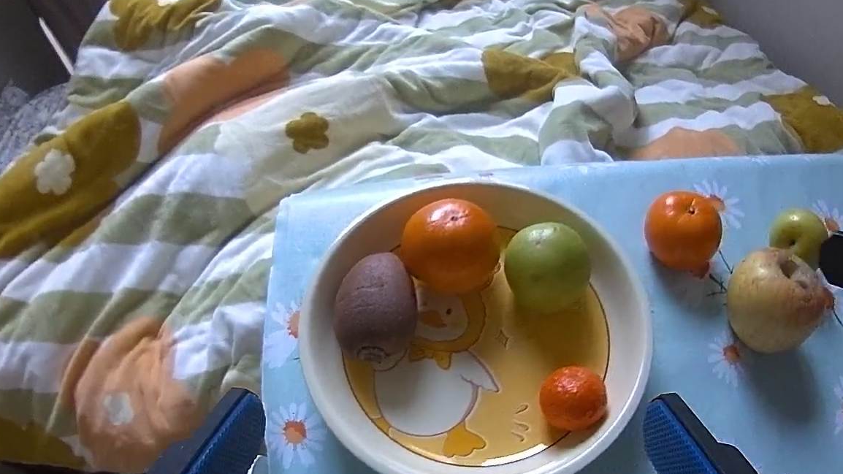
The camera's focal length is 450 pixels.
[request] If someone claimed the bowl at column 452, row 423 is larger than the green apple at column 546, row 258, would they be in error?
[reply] no
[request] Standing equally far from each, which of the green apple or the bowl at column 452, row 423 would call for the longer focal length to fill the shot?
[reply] the green apple
